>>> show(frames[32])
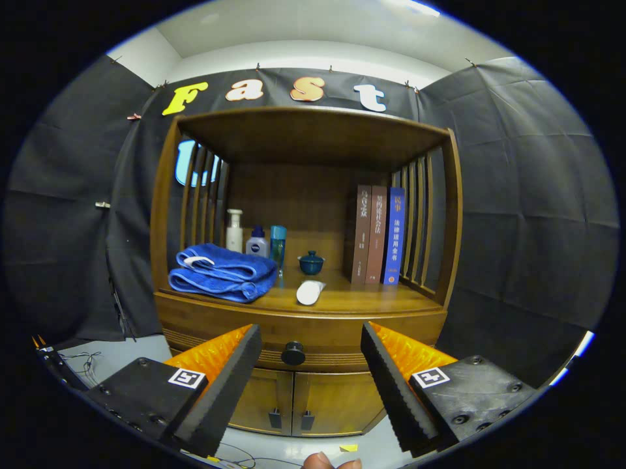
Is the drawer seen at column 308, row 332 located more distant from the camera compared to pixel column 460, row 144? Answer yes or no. No.
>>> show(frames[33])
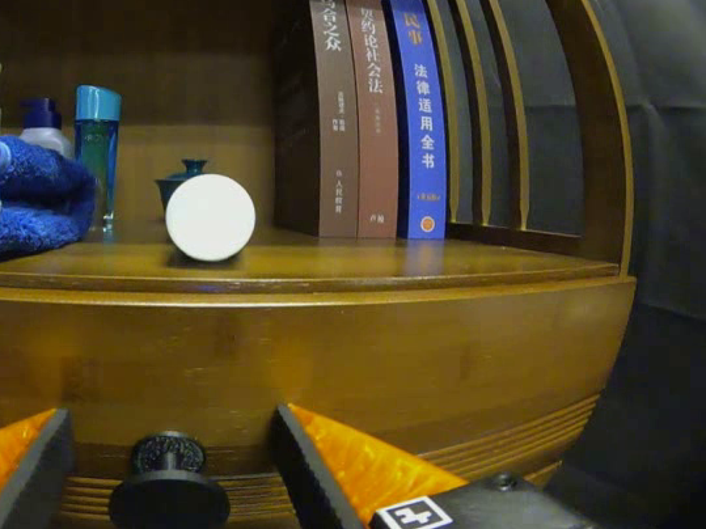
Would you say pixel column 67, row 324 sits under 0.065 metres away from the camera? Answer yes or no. No.
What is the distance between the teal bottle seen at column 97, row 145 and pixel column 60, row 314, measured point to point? 0.258 metres.
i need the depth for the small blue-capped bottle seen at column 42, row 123 0.288 metres.
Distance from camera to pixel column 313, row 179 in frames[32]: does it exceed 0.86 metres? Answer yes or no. No.
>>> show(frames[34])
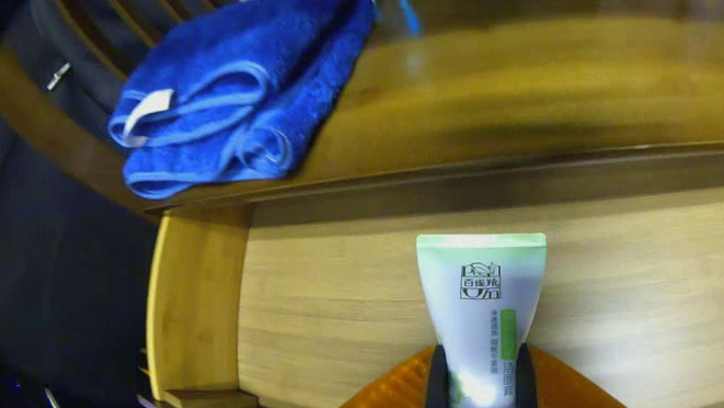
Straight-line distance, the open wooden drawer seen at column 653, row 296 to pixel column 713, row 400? 0.107 metres.
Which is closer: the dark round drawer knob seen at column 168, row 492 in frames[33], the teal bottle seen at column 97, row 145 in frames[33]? The dark round drawer knob.
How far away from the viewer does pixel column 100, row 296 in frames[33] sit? 0.118 metres.
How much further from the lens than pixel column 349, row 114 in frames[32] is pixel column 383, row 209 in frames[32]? 0.181 metres.
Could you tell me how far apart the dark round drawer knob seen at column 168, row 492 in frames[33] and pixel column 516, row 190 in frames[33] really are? 0.330 metres.
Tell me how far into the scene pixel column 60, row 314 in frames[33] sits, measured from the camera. 0.108 metres.
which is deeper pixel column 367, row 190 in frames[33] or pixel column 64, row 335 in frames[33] Pixel column 367, row 190 in frames[33].
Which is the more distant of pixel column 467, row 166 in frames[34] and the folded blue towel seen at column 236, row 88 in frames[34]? The folded blue towel seen at column 236, row 88 in frames[34].
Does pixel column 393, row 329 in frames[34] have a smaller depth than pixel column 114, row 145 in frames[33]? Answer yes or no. Yes.
